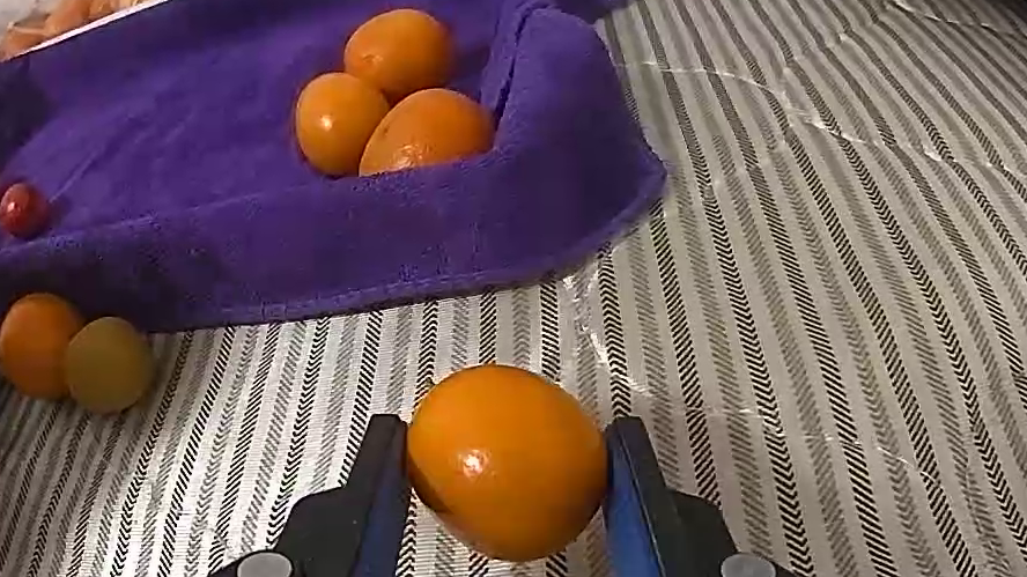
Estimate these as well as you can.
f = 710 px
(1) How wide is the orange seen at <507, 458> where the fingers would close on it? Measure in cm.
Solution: About 3.2 centimetres
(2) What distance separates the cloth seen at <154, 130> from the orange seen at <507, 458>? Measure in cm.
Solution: About 27.1 centimetres
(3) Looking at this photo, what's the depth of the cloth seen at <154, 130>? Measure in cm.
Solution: About 29.9 centimetres
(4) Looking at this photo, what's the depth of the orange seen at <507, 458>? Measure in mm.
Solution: About 101 millimetres
